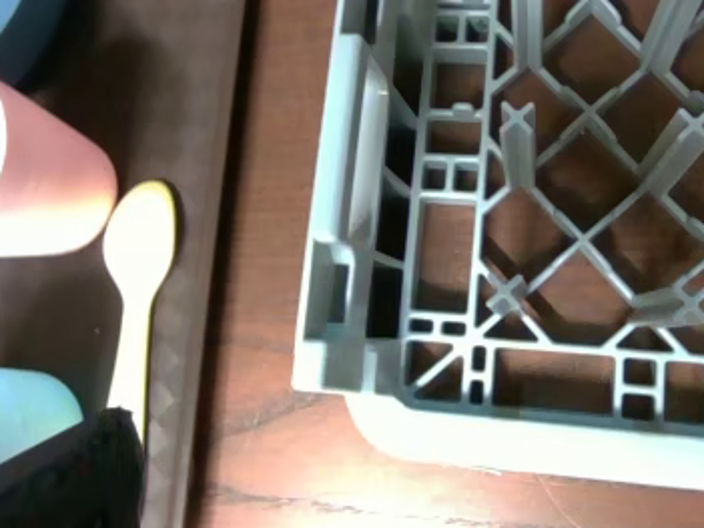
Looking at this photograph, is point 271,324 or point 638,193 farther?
point 271,324

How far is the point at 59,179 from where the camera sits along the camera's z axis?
0.28 meters

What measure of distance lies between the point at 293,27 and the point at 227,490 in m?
0.21

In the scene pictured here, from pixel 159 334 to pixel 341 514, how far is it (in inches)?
4.48

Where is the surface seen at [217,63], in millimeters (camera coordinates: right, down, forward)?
(-64, -97, 322)

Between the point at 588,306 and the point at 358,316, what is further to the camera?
the point at 588,306

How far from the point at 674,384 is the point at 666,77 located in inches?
4.96

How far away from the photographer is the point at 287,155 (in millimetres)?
308

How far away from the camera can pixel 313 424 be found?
11.52 inches

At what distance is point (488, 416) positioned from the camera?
24.5 centimetres

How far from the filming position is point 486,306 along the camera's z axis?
0.885 feet

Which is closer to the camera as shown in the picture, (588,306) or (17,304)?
(588,306)

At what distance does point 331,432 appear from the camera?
0.951 feet

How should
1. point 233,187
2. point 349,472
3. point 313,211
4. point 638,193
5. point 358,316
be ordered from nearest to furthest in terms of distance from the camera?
1. point 313,211
2. point 358,316
3. point 638,193
4. point 349,472
5. point 233,187

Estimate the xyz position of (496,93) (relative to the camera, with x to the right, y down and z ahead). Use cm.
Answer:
(6.3, -7.4, 27.4)

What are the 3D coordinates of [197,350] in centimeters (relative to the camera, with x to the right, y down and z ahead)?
(-6.7, 3.8, 30.6)

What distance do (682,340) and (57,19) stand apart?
0.33 meters

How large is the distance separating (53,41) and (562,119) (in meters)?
0.26

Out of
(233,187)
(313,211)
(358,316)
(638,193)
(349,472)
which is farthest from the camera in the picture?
(233,187)

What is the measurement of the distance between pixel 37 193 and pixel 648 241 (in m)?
0.24

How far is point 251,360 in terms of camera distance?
30.3 cm

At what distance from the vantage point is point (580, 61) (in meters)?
0.27

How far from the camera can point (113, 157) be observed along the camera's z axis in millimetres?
331
